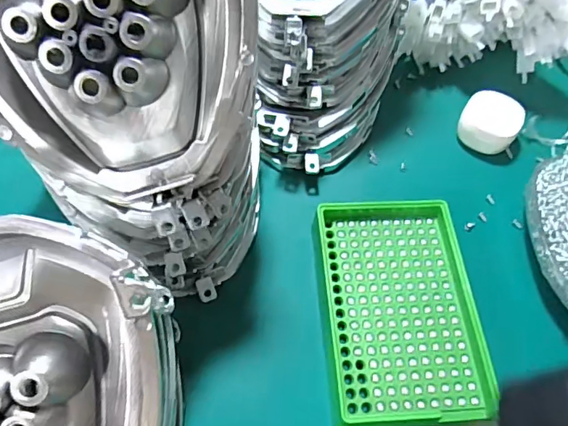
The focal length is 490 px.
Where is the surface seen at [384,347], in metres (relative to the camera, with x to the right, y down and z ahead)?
(0.060, 0.081, 0.292)

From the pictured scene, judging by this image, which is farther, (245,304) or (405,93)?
(405,93)

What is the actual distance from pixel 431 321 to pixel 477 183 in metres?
0.132

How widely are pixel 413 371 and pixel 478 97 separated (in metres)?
0.223

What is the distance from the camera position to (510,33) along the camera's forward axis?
1.267 feet

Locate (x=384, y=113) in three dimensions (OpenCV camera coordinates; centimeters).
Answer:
(8.4, -8.3, 40.8)

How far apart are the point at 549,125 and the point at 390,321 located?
237mm

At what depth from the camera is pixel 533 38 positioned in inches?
14.87

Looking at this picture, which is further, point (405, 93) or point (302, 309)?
point (405, 93)

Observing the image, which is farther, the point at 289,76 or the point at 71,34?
the point at 289,76

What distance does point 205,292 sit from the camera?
11.71 inches

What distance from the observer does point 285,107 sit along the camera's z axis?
351 millimetres

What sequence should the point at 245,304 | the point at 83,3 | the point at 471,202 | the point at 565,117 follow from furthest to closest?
the point at 565,117
the point at 471,202
the point at 245,304
the point at 83,3

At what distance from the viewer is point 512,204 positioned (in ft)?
1.200

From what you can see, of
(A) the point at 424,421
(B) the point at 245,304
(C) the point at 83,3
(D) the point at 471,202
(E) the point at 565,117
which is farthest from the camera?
(E) the point at 565,117

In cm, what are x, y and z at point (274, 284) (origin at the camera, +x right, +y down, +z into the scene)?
(-0.6, 4.8, 32.3)

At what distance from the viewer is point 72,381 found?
7.12 inches

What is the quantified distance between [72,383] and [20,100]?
0.118m

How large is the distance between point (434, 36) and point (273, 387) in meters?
0.286

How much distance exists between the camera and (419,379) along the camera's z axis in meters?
0.284

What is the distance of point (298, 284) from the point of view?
325mm

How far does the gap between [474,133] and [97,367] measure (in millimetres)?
315

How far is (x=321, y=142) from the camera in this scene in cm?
35.7
